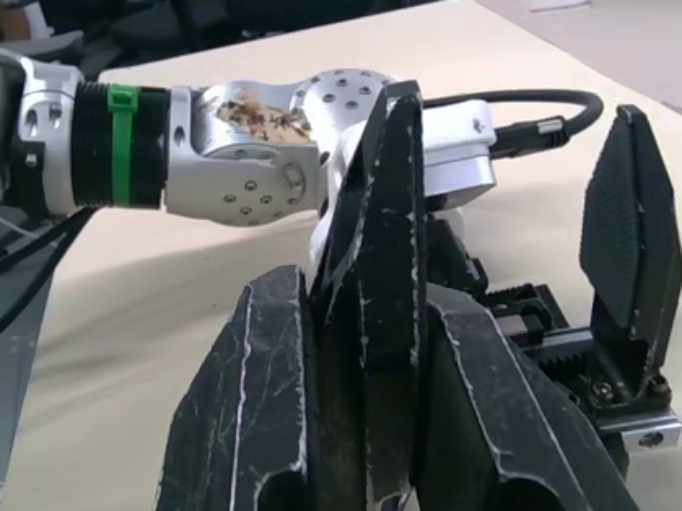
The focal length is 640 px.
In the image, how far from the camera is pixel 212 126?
26.6cm

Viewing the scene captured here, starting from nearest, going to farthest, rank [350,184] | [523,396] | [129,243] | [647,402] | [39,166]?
[523,396]
[350,184]
[647,402]
[39,166]
[129,243]

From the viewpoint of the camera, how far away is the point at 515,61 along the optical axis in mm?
525

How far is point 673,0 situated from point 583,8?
79mm

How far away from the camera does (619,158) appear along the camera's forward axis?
0.136 metres

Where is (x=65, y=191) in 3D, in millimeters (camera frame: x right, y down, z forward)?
(-115, -27, 263)

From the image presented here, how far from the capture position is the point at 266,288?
0.081m

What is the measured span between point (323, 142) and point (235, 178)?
40 mm

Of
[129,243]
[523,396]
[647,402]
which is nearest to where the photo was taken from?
[523,396]

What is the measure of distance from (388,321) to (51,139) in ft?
0.725

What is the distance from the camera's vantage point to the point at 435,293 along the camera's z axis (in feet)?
0.278

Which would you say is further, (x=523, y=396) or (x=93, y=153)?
(x=93, y=153)

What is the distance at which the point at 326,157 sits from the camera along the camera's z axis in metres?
0.266

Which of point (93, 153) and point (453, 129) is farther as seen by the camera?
point (93, 153)

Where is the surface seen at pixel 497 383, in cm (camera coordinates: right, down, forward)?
(1.6, 1.3, 6.8)

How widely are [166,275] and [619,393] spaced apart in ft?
0.778

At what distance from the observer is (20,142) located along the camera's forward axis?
0.816ft

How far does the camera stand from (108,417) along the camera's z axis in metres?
0.264

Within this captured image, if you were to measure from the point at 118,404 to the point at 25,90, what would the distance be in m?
0.136

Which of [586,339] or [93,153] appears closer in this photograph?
[586,339]

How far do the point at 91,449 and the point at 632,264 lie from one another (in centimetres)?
20.8

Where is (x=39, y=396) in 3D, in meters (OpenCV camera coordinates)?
(-0.131, 0.061, 0.278)

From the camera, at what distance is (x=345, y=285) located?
7.5 centimetres
